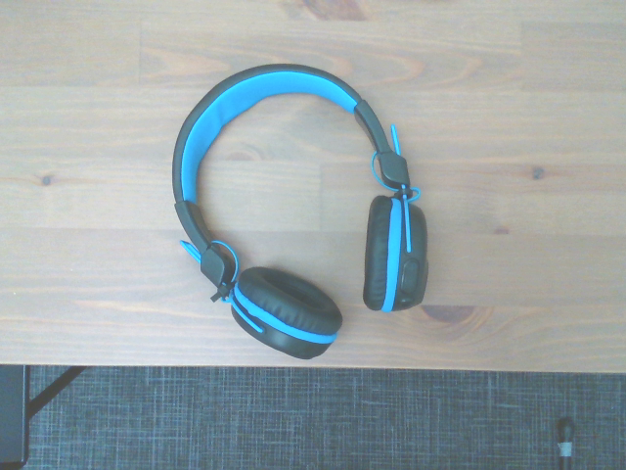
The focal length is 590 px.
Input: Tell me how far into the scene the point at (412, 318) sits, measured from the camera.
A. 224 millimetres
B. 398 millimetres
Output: B
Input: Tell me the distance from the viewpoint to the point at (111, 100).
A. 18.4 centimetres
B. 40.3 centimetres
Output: B
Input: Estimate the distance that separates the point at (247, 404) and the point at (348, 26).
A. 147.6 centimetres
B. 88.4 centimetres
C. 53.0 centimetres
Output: B
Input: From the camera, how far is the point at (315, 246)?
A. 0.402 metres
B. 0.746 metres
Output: A
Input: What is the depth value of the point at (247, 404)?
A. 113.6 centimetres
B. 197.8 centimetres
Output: A
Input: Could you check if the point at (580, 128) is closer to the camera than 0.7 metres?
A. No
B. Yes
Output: B
